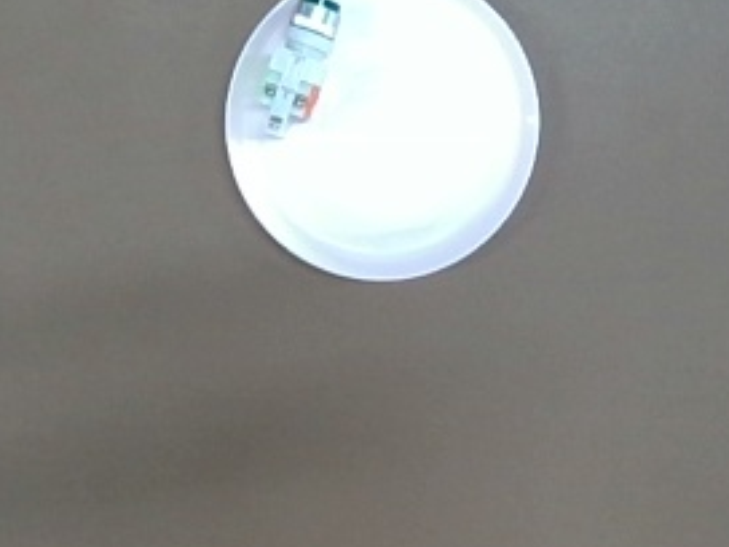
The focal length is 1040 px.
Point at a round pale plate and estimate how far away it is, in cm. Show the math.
Location: (403, 172)
Opposite edges: (226, 122), (537, 122)
Size in the image = 537 - 226 = 311 px
Actual size ≈ 18.4 cm
Distance = focal length · actual size / size in the image = 1040 · 18.4 / 311 = 61.5 cm
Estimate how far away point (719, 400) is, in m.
0.644
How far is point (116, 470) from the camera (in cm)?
66.7
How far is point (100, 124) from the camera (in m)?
0.631
